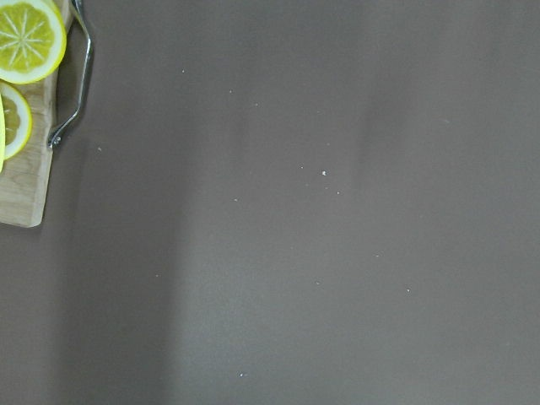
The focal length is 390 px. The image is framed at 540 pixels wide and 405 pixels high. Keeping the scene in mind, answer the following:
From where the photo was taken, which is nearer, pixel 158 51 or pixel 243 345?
pixel 158 51

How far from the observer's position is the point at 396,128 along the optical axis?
316mm

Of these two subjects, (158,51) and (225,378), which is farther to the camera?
(225,378)

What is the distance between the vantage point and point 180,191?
1.018 feet

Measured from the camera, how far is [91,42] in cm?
29.3

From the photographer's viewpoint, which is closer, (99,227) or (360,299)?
(99,227)

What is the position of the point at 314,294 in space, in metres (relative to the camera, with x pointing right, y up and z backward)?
(0.037, -0.079, -0.327)

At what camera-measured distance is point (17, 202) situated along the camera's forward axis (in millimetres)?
291

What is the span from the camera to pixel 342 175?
31.7 cm

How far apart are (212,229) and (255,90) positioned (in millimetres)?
115

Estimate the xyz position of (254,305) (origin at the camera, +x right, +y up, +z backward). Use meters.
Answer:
(-0.013, -0.087, -0.325)

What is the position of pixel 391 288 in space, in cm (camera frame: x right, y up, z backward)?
(10.3, -7.5, -33.1)

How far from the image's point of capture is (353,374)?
13.27 inches

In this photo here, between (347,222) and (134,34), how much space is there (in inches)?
8.74

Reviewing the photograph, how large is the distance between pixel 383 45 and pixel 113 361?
0.34 meters

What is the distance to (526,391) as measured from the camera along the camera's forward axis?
1.148ft

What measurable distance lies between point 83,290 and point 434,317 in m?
0.29

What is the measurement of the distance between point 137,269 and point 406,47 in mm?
279

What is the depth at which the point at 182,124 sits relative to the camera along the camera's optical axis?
0.30 metres

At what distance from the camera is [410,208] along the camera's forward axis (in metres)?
0.32

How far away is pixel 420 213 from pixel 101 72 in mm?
278
